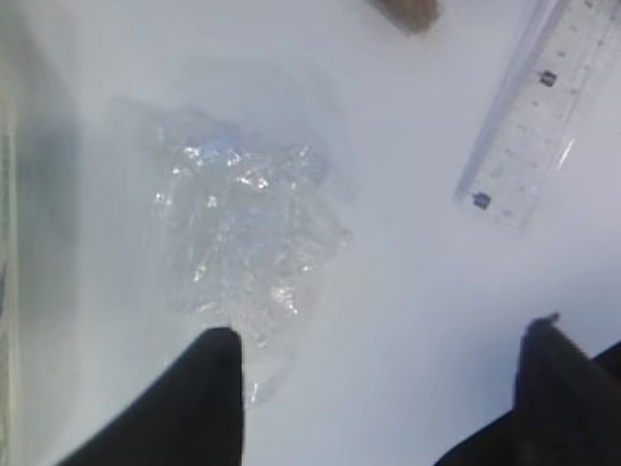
Depth reading at the point at (37, 311)?
Answer:
0.260 m.
How much more remote from the camera is the point at (255, 105) than the point at (580, 368)?
Answer:
0.160 m.
From the camera, how far is the point at (261, 22)?
Answer:
0.261 m.
Report the depth value at the point at (204, 289).
Answer:
0.266 m.
